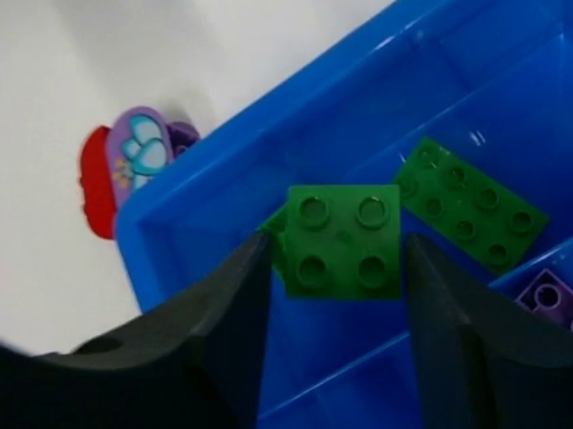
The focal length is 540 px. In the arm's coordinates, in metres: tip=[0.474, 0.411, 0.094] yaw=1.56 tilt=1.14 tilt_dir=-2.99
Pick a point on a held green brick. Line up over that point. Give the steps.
Held green brick: at (340, 240)
Going straight down, the gripper lands at: (336, 245)
Error right in the image ≈ 0.003 m
Error up in the image ≈ 0.000 m
Image right, in the arm's axes = (cos(yaw), sin(yaw)) = (cos(1.56), sin(1.56)) = (0.011, 1.000)
Image up, in the arm's axes = (-sin(yaw), cos(yaw)) = (-1.000, 0.011)
Move = error right × image right + error up × image up = 0.003 × (0.011, 1.000) + 0.000 × (-1.000, 0.011) = (0.000, 0.003) m
Goal = tip + move = (0.474, 0.411) + (0.000, 0.003) = (0.474, 0.414) m
Length of the move = √(0.000² + 0.003²) = 0.003 m
Lined up already (within 0.02 m)? 0.003 < 0.02, so yes
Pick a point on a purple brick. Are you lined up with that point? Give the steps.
Purple brick: at (561, 306)
Going straight down, the gripper lands at: (336, 245)
Error right in the image ≈ 0.059 m
Error up in the image ≈ -0.017 m
Image right, in the arm's axes = (cos(yaw), sin(yaw)) = (cos(1.56), sin(1.56)) = (0.011, 1.000)
Image up, in the arm's axes = (-sin(yaw), cos(yaw)) = (-1.000, 0.011)
Move = error right × image right + error up × image up = 0.059 × (0.011, 1.000) + (-0.017) × (-1.000, 0.011) = (0.018, 0.059) m
Goal = tip + move = (0.474, 0.411) + (0.018, 0.059) = (0.492, 0.470) m
Length of the move = √(0.018² + 0.059²) = 0.062 m
Lined up (within 0.02 m)? 0.062 ≥ 0.02, so no
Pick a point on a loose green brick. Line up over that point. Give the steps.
Loose green brick: at (471, 209)
Going straight down, the gripper lands at: (336, 245)
Error right in the image ≈ 0.029 m
Error up in the image ≈ 0.022 m
Image right, in the arm's axes = (cos(yaw), sin(yaw)) = (cos(1.56), sin(1.56)) = (0.011, 1.000)
Image up, in the arm's axes = (-sin(yaw), cos(yaw)) = (-1.000, 0.011)
Move = error right × image right + error up × image up = 0.029 × (0.011, 1.000) + 0.022 × (-1.000, 0.011) = (-0.022, 0.029) m
Goal = tip + move = (0.474, 0.411) + (-0.022, 0.029) = (0.452, 0.440) m
Length of the move = √((-0.022)² + 0.029²) = 0.036 m
Lined up already (within 0.02 m)? 0.036 ≥ 0.02, so no
